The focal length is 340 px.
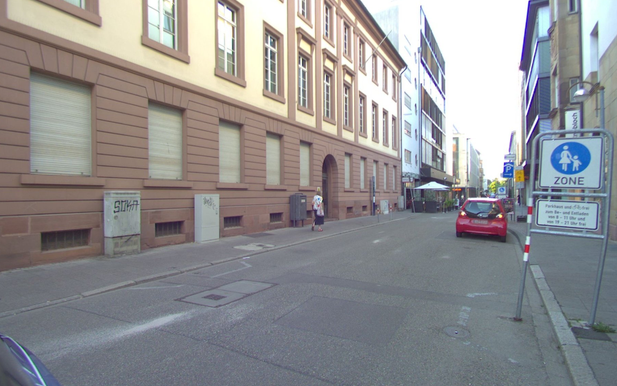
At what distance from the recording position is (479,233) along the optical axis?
1209 cm

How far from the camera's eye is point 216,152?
449 inches

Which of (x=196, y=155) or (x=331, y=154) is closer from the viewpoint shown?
(x=196, y=155)

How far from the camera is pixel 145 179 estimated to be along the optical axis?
355 inches

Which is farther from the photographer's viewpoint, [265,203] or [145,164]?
[265,203]

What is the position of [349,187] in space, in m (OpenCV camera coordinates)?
(2.69, -0.38, 22.16)

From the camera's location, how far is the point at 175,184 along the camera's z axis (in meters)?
9.87

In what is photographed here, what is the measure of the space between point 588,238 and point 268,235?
34.3 ft

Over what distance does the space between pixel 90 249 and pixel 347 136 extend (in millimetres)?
16370

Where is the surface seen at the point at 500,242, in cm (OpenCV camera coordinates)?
(639, 160, 1143)

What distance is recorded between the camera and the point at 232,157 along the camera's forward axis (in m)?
12.4

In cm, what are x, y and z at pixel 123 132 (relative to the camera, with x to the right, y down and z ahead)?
(-471, -149, 855)

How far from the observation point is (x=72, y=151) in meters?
7.79

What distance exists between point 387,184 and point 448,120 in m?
39.1

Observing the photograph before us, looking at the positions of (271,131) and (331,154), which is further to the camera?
(331,154)

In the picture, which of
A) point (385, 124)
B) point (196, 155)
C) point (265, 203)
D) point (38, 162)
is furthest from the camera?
point (385, 124)

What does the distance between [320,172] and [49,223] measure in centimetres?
1271

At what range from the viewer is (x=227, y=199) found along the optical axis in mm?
11896

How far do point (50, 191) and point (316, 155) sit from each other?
40.2 ft

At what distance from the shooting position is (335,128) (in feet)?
65.7

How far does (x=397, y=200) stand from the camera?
3137 centimetres

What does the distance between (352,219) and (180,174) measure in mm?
12682

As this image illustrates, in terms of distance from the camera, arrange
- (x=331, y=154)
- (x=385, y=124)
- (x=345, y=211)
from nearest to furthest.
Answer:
1. (x=331, y=154)
2. (x=345, y=211)
3. (x=385, y=124)
